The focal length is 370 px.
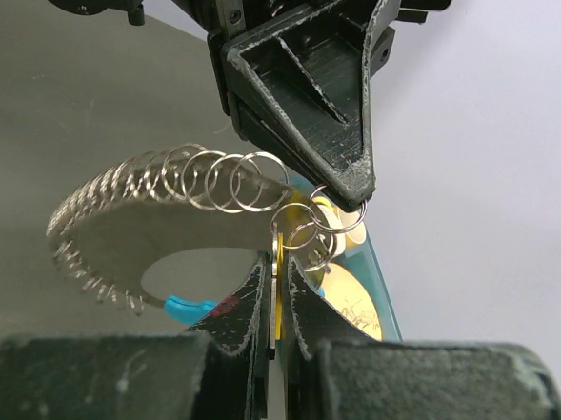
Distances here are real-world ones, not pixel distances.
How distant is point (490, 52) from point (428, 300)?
0.467m

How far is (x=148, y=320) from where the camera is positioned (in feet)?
1.412

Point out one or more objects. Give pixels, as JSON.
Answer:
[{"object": "thin silvery keyring", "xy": [340, 218]}]

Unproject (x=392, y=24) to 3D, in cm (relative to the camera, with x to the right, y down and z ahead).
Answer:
(23.6, -39.0, 77.5)

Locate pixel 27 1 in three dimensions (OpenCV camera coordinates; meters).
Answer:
(-0.341, -0.281, 0.506)

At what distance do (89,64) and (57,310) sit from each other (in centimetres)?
35.2

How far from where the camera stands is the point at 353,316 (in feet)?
2.123

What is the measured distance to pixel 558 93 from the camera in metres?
0.585

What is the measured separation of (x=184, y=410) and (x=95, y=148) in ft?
1.693

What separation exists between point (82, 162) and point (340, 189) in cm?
41.6

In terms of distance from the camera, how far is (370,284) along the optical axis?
2.256ft

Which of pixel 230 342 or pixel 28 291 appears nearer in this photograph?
pixel 230 342

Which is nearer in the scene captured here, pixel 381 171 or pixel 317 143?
pixel 317 143

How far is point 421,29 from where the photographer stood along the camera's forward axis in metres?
0.735

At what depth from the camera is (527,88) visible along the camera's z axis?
613 mm

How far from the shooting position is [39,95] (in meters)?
0.459

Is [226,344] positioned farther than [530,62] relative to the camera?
No

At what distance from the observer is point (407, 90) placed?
751 millimetres
